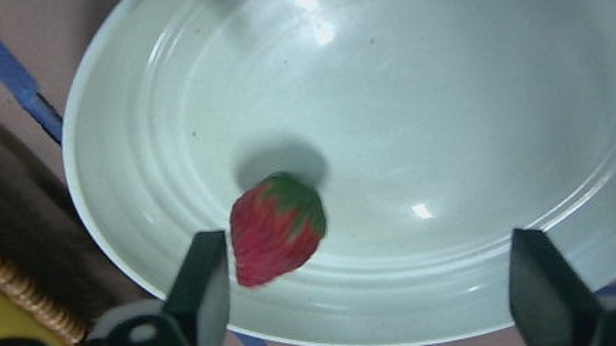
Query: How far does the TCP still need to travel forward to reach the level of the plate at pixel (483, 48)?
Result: 1.4 inches.
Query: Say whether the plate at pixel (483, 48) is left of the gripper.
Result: no
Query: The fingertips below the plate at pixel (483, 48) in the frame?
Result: Yes.
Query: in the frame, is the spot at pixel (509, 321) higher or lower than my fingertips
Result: Lower.
